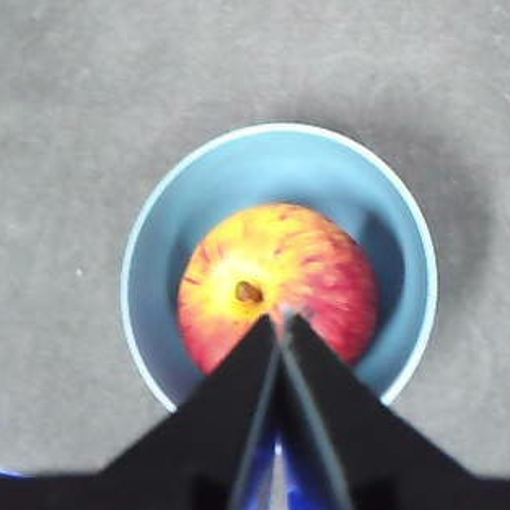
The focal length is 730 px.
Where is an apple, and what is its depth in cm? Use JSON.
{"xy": [274, 282], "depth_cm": 26.0}
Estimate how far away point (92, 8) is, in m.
0.381
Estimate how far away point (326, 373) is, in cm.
10.4
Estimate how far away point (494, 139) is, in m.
0.315
